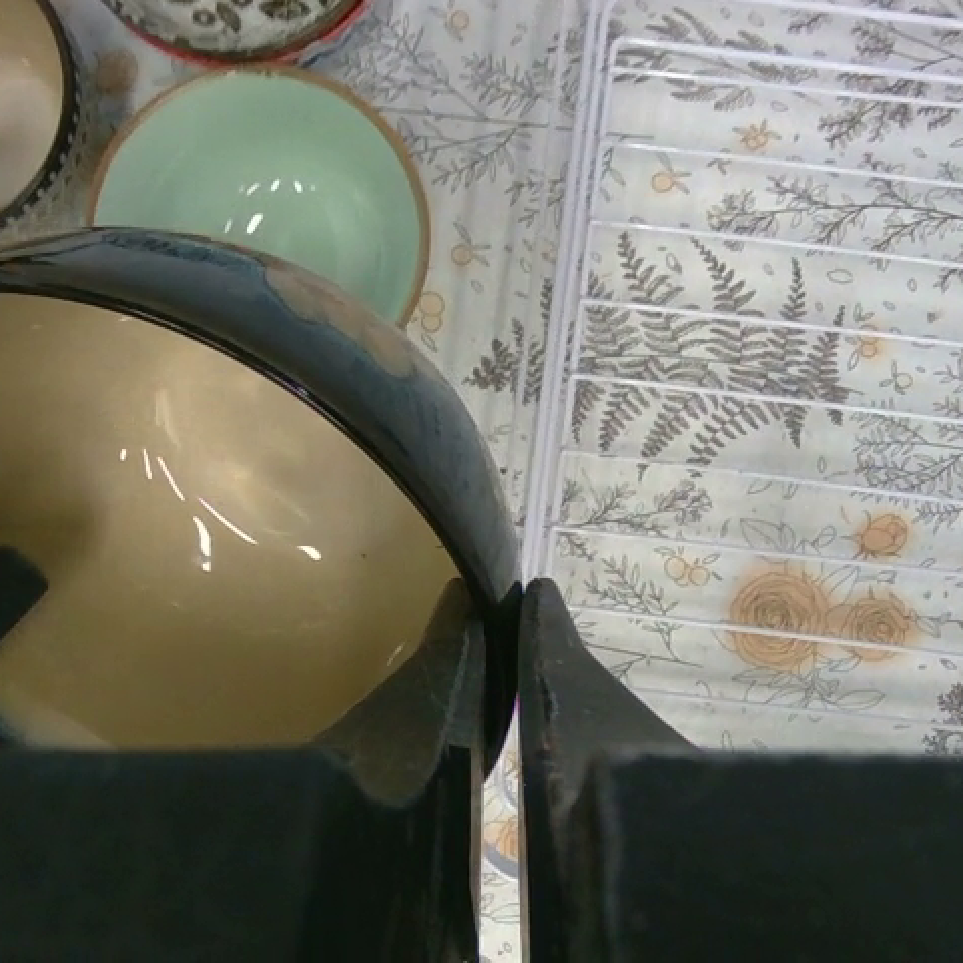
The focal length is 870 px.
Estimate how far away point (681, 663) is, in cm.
36.5
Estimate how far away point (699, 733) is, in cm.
36.6
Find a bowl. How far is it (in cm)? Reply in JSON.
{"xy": [301, 189], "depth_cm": 33.8}
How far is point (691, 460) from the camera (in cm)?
36.2
